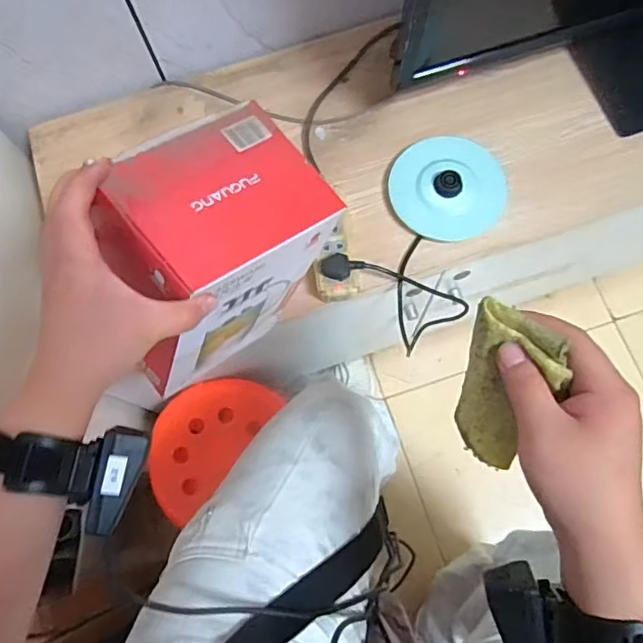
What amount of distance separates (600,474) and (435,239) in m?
0.484

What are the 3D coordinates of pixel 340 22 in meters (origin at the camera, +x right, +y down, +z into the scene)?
(0.028, -0.448, 0.839)

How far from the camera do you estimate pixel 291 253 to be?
1.505 ft

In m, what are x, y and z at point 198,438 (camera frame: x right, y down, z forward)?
(-0.188, 0.180, 0.858)

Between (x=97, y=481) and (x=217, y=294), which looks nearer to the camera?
(x=97, y=481)

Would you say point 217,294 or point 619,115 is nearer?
point 217,294

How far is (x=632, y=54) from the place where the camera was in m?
0.776

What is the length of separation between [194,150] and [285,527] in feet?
1.076

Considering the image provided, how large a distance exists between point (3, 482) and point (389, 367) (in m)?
0.891

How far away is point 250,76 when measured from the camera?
0.842 meters

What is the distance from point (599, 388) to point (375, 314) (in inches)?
29.25

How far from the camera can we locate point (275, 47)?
0.844 metres

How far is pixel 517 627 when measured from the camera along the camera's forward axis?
0.324m

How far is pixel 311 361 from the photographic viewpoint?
110.6 cm

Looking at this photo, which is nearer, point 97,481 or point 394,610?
point 97,481

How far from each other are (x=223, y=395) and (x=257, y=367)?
199 mm

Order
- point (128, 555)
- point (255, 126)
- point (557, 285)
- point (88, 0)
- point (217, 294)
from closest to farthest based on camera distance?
point (217, 294)
point (255, 126)
point (88, 0)
point (128, 555)
point (557, 285)

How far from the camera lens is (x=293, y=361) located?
1081 millimetres

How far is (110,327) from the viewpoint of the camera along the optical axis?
36.9cm

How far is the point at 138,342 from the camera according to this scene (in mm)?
377

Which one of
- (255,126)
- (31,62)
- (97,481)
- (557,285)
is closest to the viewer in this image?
(97,481)

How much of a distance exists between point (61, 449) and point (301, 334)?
0.689 metres

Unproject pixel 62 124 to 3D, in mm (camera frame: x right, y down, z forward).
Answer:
(-386, -295, 835)
